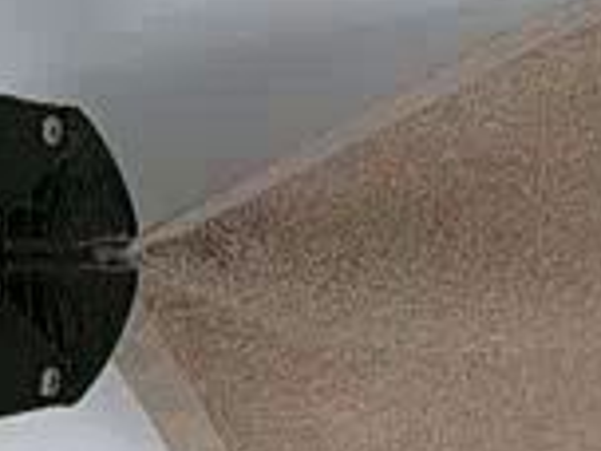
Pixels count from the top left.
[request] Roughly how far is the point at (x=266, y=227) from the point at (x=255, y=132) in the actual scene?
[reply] 2.7 centimeters
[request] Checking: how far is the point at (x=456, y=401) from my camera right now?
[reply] 27.9 centimeters
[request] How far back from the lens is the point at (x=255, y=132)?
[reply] 24.7 centimeters
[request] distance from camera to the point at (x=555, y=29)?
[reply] 25.2 centimeters
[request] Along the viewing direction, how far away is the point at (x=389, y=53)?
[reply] 24.7 centimeters
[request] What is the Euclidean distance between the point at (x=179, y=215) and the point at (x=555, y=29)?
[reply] 12.3 centimeters
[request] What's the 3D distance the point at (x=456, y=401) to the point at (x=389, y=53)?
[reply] 11.5 centimeters
